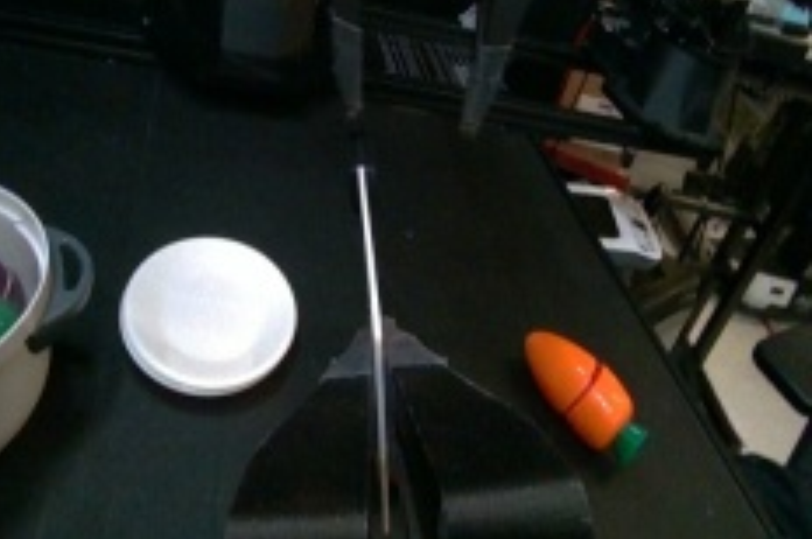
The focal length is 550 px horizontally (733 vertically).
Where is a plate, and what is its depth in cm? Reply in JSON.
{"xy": [204, 316], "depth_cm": 33.9}
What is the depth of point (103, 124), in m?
0.466
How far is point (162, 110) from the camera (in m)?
0.498
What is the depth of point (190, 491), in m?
0.273
